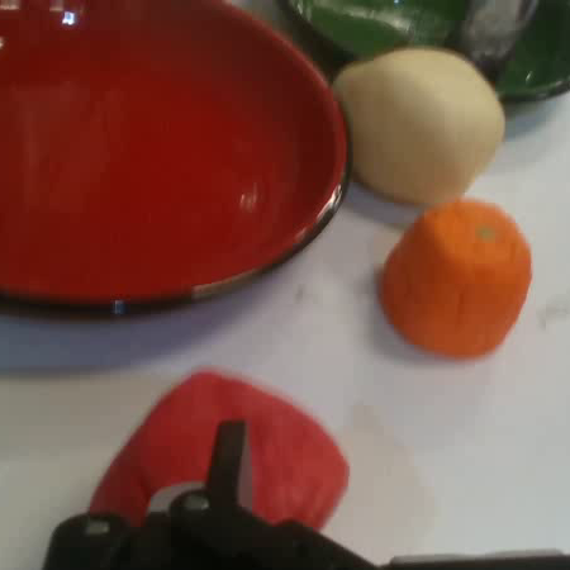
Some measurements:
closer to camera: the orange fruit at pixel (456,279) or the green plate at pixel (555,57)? orange fruit
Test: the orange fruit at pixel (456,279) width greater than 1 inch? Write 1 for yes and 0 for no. 1
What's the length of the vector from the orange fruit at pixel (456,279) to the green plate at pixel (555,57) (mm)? 275
